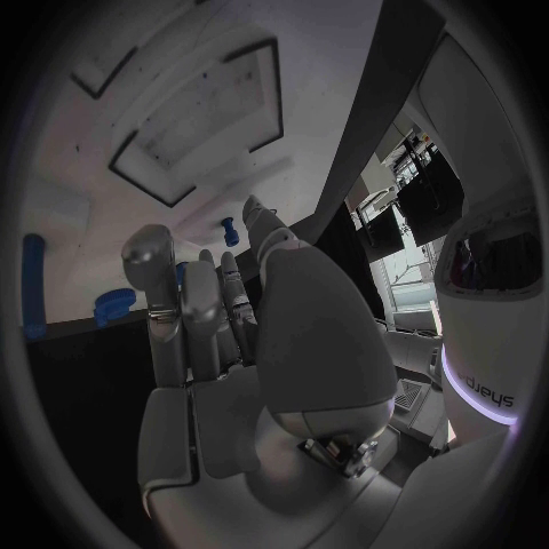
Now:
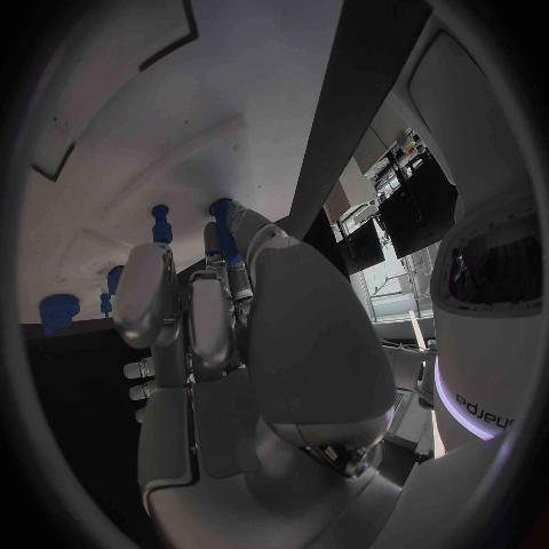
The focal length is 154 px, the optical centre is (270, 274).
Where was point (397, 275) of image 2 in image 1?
[417, 263]
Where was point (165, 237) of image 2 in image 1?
[234, 241]
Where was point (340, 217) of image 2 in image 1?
[359, 205]
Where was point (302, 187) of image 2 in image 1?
[326, 192]
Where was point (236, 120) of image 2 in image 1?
[286, 161]
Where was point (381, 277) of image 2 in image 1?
[402, 265]
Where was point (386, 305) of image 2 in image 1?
[407, 294]
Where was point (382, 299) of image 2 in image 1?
[403, 287]
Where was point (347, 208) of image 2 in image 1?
[366, 196]
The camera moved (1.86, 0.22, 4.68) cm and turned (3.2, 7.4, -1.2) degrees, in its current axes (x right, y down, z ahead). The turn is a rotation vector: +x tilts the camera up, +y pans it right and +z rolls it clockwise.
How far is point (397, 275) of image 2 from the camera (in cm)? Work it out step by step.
Same point in image 1: (417, 263)
Lens distortion: too large to triangulate
Estimated depth: about 250.4 cm
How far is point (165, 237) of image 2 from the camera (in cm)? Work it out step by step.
Same point in image 1: (234, 241)
Lens distortion: too large to triangulate
Estimated depth: about 8.4 cm
